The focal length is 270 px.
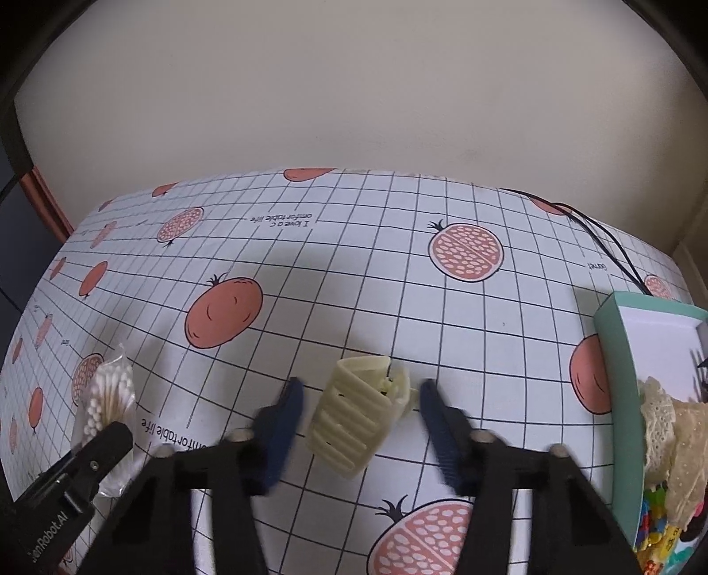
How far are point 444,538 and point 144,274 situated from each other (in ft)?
1.142

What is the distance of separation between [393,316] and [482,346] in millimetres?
61

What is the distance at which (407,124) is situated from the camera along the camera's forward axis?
283 millimetres

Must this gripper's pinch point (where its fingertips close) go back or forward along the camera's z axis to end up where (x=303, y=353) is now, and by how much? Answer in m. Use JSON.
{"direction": "forward", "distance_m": 0.037}

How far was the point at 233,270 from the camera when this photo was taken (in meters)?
0.213

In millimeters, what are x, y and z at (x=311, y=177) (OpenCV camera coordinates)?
(-54, -156, 284)

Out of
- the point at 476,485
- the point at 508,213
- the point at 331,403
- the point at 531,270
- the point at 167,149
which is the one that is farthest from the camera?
the point at 167,149

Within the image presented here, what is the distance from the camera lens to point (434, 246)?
8.21 inches

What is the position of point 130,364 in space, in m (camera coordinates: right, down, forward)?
(-0.195, 0.045, 0.169)

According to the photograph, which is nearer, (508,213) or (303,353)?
(303,353)

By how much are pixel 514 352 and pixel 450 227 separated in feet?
0.402

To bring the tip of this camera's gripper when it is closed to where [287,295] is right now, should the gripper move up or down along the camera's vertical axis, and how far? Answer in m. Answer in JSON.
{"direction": "up", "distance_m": 0.049}

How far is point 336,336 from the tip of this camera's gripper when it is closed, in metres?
0.050

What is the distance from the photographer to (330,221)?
235 millimetres

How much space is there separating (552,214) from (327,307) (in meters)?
0.258

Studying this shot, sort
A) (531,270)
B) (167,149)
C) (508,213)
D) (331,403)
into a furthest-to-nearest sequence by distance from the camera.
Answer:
(167,149)
(508,213)
(531,270)
(331,403)

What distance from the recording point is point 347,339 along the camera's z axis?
170 millimetres

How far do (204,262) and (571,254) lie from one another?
1.138 ft

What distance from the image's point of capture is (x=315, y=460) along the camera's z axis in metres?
0.130

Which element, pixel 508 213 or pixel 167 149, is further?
pixel 167 149

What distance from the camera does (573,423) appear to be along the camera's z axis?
12.1cm

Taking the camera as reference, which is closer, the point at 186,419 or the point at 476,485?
the point at 476,485

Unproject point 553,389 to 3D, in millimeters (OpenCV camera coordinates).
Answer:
(124, 49, 136)

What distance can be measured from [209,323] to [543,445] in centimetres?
24.1

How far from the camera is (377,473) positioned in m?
0.124

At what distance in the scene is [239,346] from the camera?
0.173 m

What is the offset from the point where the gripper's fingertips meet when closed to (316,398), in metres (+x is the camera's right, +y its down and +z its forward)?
(-0.025, 0.013, 0.021)
